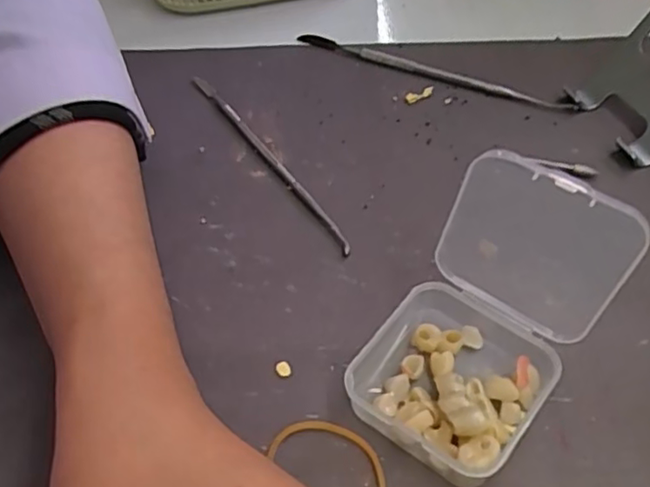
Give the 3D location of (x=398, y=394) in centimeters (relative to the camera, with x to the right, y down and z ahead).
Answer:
(2.5, 5.1, 21.3)

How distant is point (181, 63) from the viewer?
0.358 metres

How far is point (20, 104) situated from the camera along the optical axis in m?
0.225

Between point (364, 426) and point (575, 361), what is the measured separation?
0.079 meters

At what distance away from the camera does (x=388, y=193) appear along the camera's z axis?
0.287 metres

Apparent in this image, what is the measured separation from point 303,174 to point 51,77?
11.3cm

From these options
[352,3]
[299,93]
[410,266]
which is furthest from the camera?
[352,3]

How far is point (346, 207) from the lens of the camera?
27.8 centimetres

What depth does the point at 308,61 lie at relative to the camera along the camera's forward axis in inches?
13.76

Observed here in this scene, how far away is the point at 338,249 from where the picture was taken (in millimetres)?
262

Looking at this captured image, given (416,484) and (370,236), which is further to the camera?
(370,236)

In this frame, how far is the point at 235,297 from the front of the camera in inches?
9.71

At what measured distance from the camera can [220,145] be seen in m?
0.306

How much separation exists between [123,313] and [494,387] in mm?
124

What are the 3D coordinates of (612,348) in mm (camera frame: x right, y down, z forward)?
(104, 38, 228)

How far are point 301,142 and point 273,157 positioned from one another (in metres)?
0.019

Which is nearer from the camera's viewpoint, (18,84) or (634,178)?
(18,84)

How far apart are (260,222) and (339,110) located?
82 millimetres

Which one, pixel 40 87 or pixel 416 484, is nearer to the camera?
pixel 416 484

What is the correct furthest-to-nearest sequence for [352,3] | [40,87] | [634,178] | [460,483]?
[352,3] > [634,178] > [40,87] > [460,483]

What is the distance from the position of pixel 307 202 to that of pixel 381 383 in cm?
9.5

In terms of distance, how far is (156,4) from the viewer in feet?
1.297

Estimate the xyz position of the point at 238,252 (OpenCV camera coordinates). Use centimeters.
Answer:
(-3.6, 0.4, 26.2)
